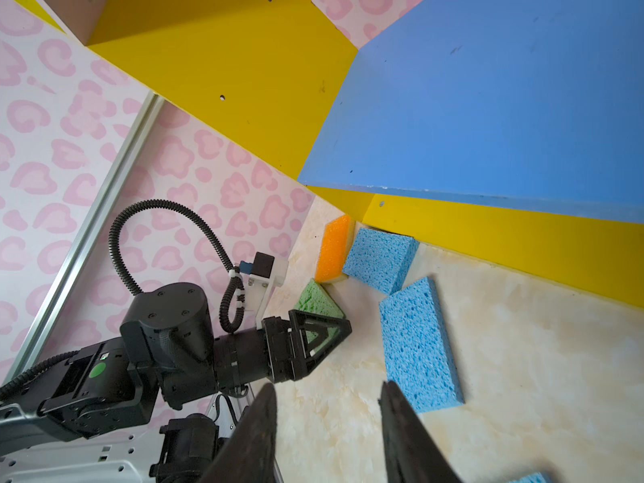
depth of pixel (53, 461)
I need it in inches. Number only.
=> 13.0
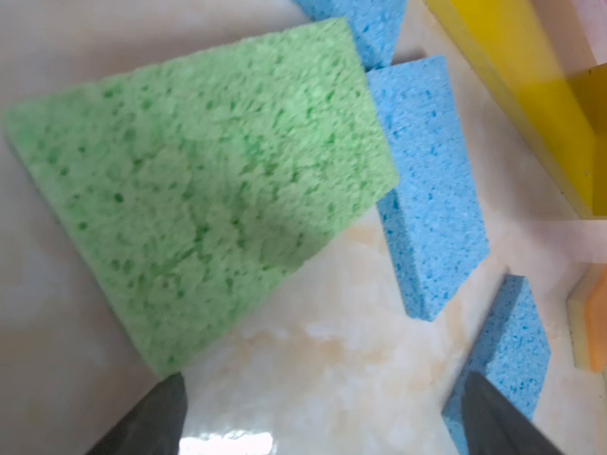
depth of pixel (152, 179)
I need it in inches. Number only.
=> 3.4
